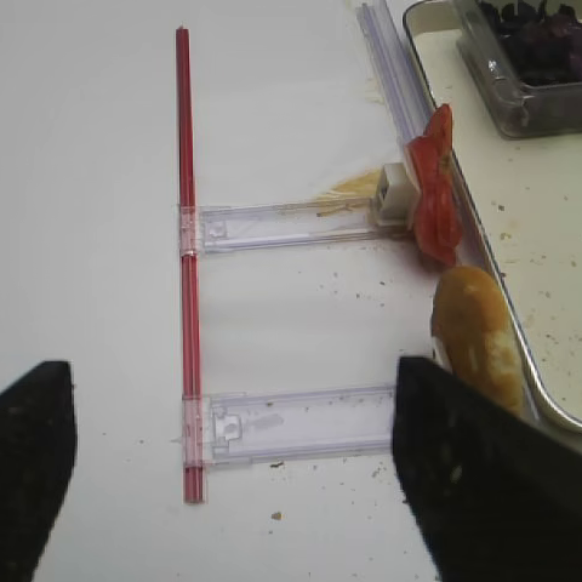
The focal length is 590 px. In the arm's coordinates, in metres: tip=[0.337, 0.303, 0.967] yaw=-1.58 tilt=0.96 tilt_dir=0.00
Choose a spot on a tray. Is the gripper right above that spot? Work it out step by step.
Tray: at (568, 418)
Going straight down, the gripper lands at: (237, 556)
Offset right in the image ≈ 0.166 m
Offset up in the image ≈ 0.056 m
Image right, in the arm's axes = (cos(yaw), sin(yaw)) = (cos(-1.58), sin(-1.58)) = (-0.009, -1.000)
Image up, in the arm's axes = (-sin(yaw), cos(yaw)) = (1.000, -0.009)
Move = offset right * image right + offset up * image up = 0.166 * (-0.009, -1.000) + 0.056 * (1.000, -0.009) = (0.055, -0.167) m
Goal = tip + move = (0.337, 0.303) + (0.055, -0.167) = (0.392, 0.136) m
Distance to move = sqrt(0.055^2 + (-0.167)^2) = 0.176 m
Lined up (within 0.02 m)? 0.176 >= 0.02, so no
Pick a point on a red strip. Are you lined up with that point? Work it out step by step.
Red strip: at (183, 244)
Going straight down, the gripper lands at: (237, 556)
Offset right in the image ≈ -0.034 m
Offset up in the image ≈ 0.191 m
Image right, in the arm's axes = (cos(yaw), sin(yaw)) = (cos(-1.58), sin(-1.58)) = (-0.009, -1.000)
Image up, in the arm's axes = (-sin(yaw), cos(yaw)) = (1.000, -0.009)
Move = offset right * image right + offset up * image up = -0.034 * (-0.009, -1.000) + 0.191 * (1.000, -0.009) = (0.191, 0.032) m
Goal = tip + move = (0.337, 0.303) + (0.191, 0.032) = (0.528, 0.335) m
Distance to move = sqrt(0.191^2 + 0.032^2) = 0.194 m
Lined up (within 0.02 m)? 0.194 >= 0.02, so no
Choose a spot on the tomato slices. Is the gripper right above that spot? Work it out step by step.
Tomato slices: at (437, 182)
Going straight down, the gripper lands at: (237, 556)
Offset right in the image ≈ 0.120 m
Offset up in the image ≈ 0.188 m
Image right, in the arm's axes = (cos(yaw), sin(yaw)) = (cos(-1.58), sin(-1.58)) = (-0.009, -1.000)
Image up, in the arm's axes = (-sin(yaw), cos(yaw)) = (1.000, -0.009)
Move = offset right * image right + offset up * image up = 0.120 * (-0.009, -1.000) + 0.188 * (1.000, -0.009) = (0.187, -0.122) m
Goal = tip + move = (0.337, 0.303) + (0.187, -0.122) = (0.524, 0.181) m
Distance to move = sqrt(0.187^2 + (-0.122)^2) = 0.223 m
Lined up (within 0.02 m)? 0.223 >= 0.02, so no
